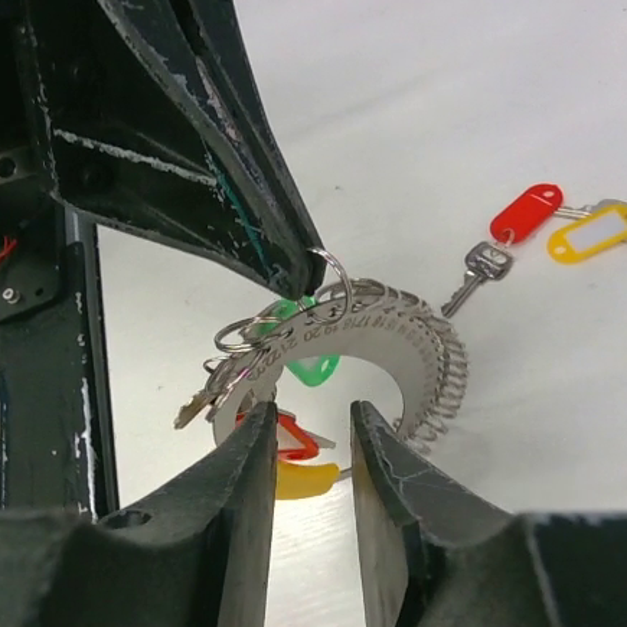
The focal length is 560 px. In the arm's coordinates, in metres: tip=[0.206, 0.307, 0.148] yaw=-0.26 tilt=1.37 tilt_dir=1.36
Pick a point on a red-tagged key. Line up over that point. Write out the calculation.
Red-tagged key: at (518, 222)
Spot straight below the gripper: (387, 511)
Error right in the picture ≈ 0.085 m
Error up in the picture ≈ 0.153 m
Picture right, in the arm's axes = (cos(yaw), sin(yaw)) = (cos(-0.26), sin(-0.26)) = (0.966, -0.257)
Picture up, in the arm's axes = (-sin(yaw), cos(yaw)) = (0.257, 0.966)
Move = error right * picture right + error up * picture up = 0.085 * (0.966, -0.257) + 0.153 * (0.257, 0.966) = (0.121, 0.126) m
Goal = tip + move = (0.206, 0.307) + (0.121, 0.126) = (0.327, 0.433) m
Length of the move = sqrt(0.121^2 + 0.126^2) = 0.175 m
Already lined up (within 0.02 m)? 0.175 >= 0.02, so no
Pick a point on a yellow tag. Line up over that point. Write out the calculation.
Yellow tag: at (607, 227)
Spot straight below the gripper: (387, 511)
Error right in the picture ≈ 0.129 m
Error up in the picture ≈ 0.141 m
Picture right, in the arm's axes = (cos(yaw), sin(yaw)) = (cos(-0.26), sin(-0.26)) = (0.966, -0.257)
Picture up, in the arm's axes = (-sin(yaw), cos(yaw)) = (0.257, 0.966)
Move = error right * picture right + error up * picture up = 0.129 * (0.966, -0.257) + 0.141 * (0.257, 0.966) = (0.161, 0.103) m
Goal = tip + move = (0.206, 0.307) + (0.161, 0.103) = (0.367, 0.410) m
Length of the move = sqrt(0.161^2 + 0.103^2) = 0.191 m
Already lined up (within 0.02 m)? 0.191 >= 0.02, so no
